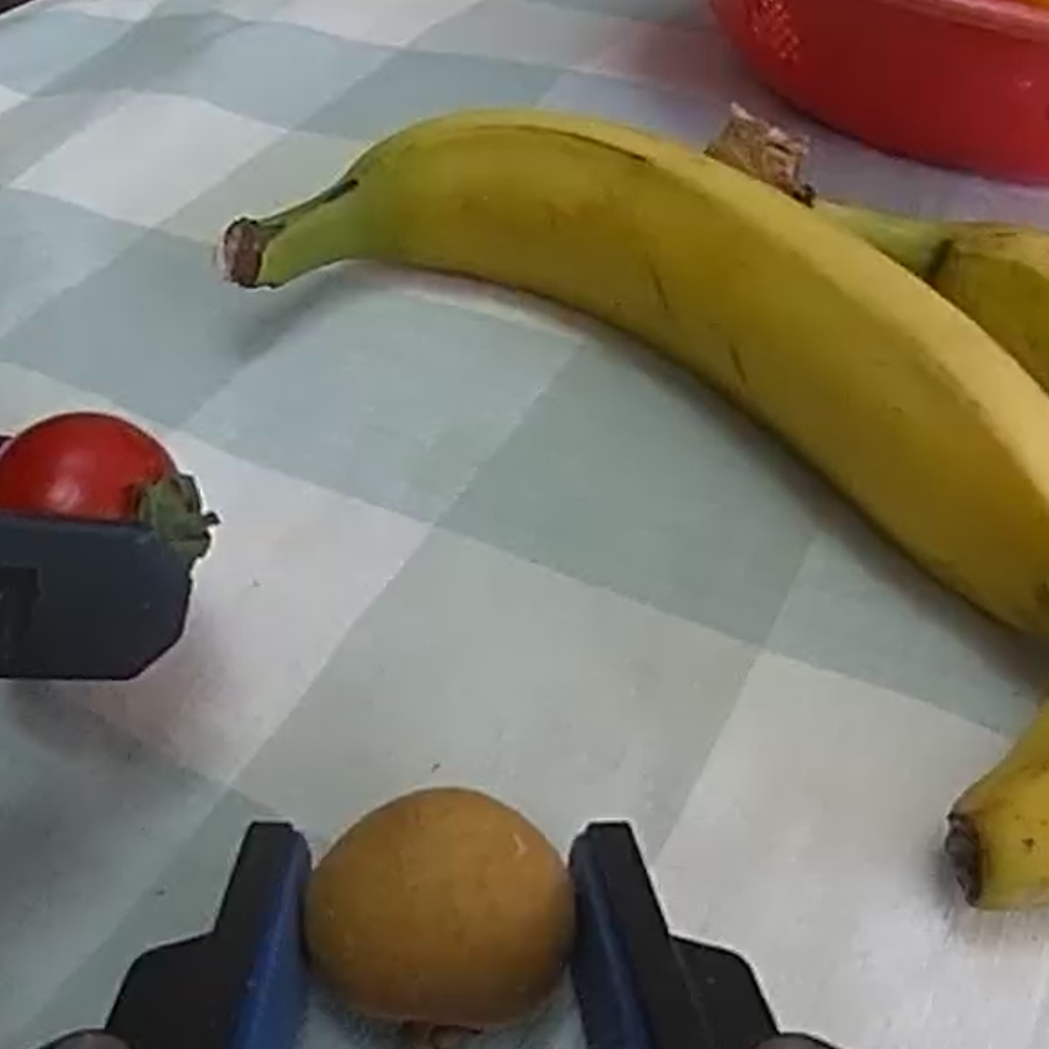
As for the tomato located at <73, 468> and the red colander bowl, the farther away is the red colander bowl.
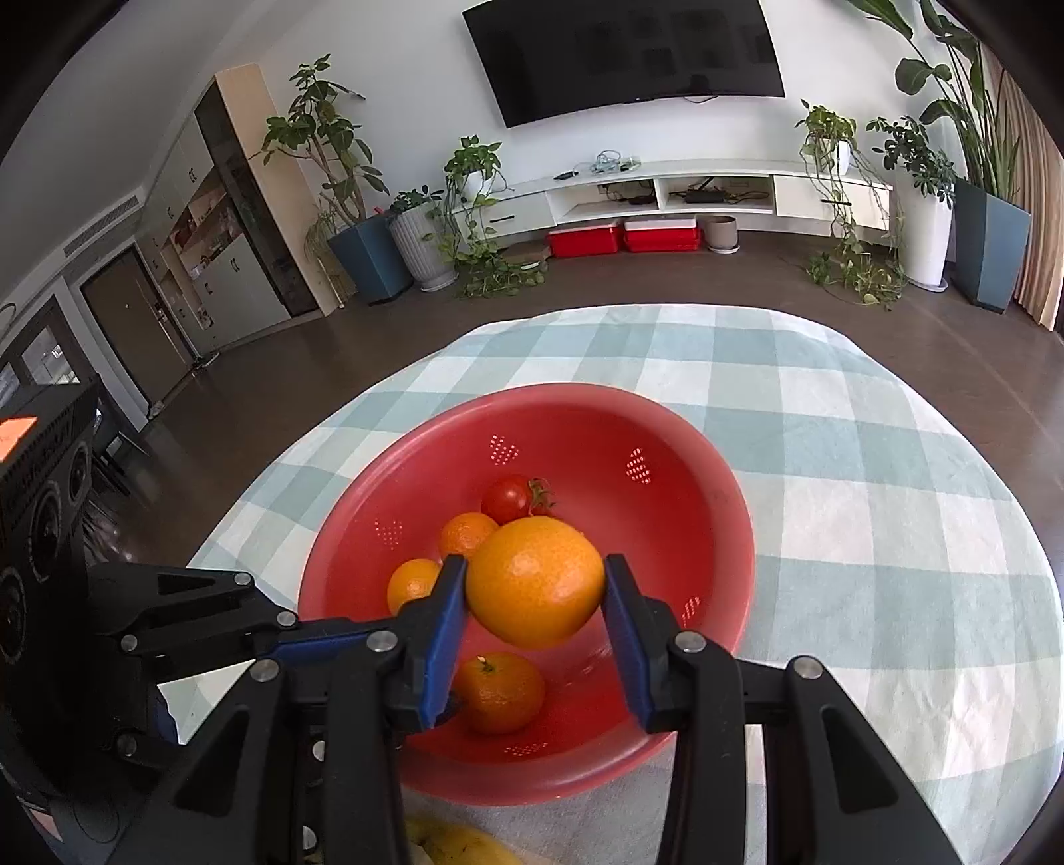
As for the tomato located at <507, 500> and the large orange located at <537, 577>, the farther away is the tomato.
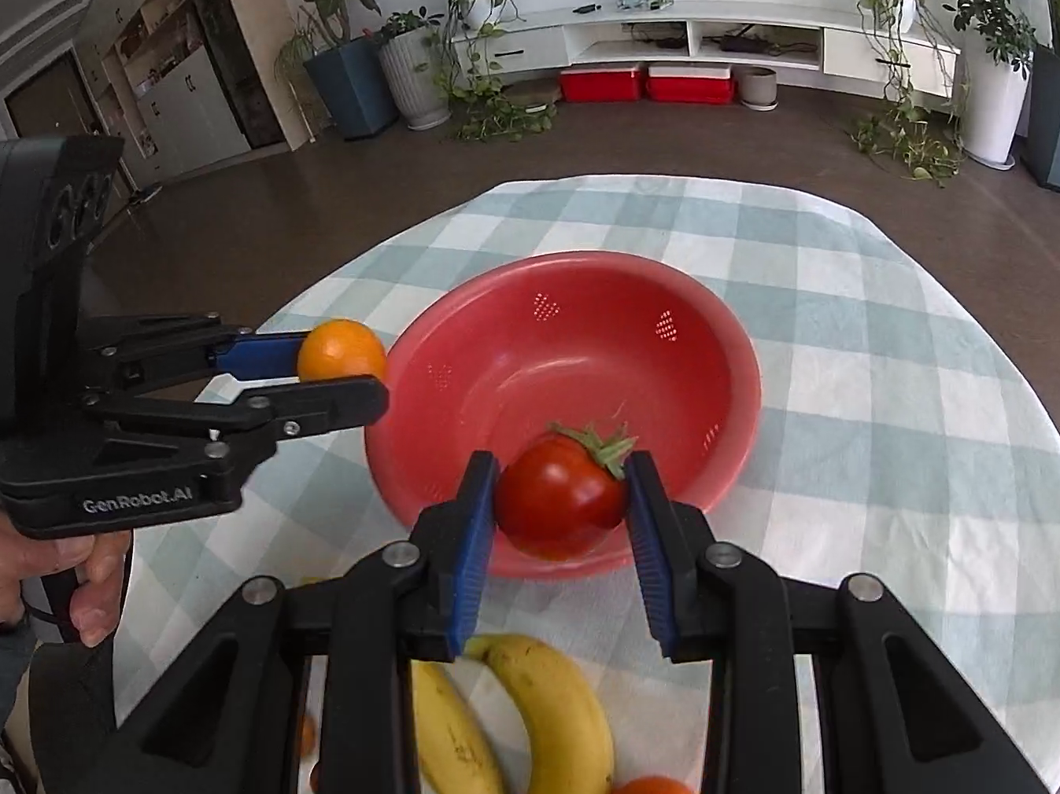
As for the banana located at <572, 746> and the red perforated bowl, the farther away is the red perforated bowl.
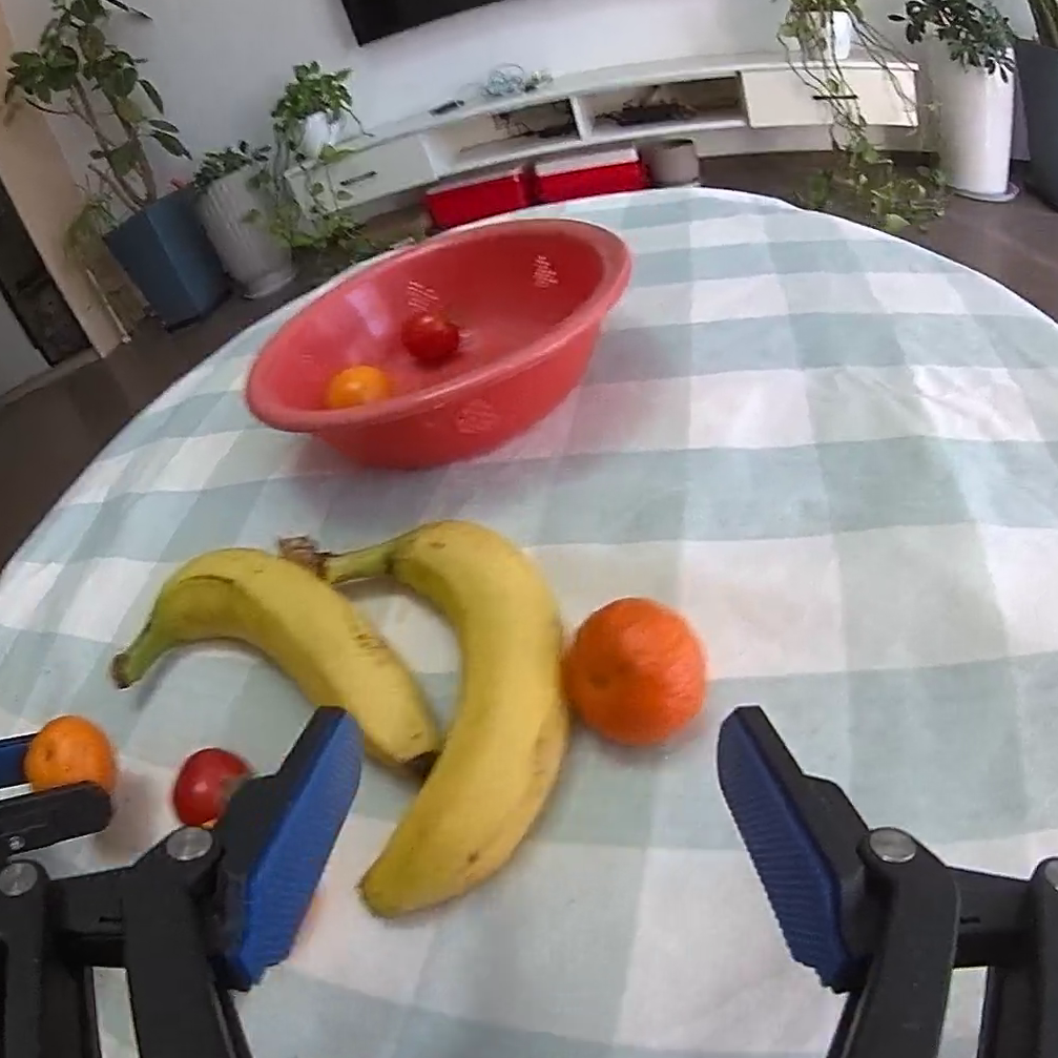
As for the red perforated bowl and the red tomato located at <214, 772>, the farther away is the red perforated bowl.
